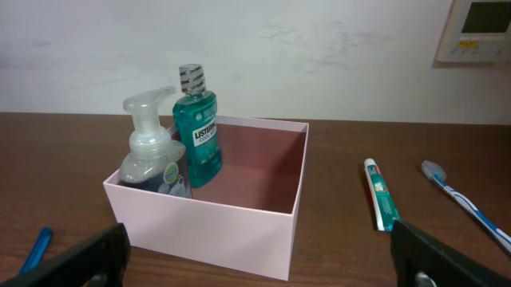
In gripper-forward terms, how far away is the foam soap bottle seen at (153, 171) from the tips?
15.5 centimetres
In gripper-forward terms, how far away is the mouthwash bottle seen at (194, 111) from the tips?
25.0 centimetres
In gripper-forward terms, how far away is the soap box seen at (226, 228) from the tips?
11.4 centimetres
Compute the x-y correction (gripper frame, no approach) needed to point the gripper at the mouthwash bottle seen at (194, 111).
left 7.8 centimetres, then down 3.1 centimetres
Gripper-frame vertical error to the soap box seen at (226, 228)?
down 10.2 centimetres
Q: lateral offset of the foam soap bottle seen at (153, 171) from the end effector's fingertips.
left 10.3 centimetres
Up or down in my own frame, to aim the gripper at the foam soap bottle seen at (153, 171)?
down
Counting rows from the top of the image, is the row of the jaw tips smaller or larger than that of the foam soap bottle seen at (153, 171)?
larger
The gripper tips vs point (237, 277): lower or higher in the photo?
higher
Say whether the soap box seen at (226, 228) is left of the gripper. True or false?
true
